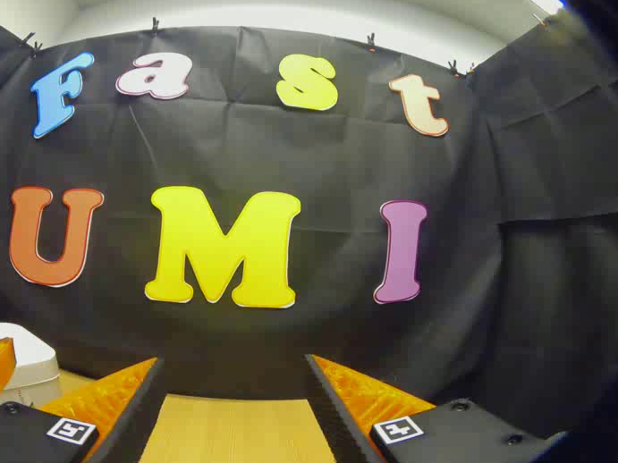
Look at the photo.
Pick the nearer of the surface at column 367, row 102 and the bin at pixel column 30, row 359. The bin at pixel column 30, row 359
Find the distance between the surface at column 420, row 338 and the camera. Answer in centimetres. 80 centimeters
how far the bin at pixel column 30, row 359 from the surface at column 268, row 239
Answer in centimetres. 59 centimeters
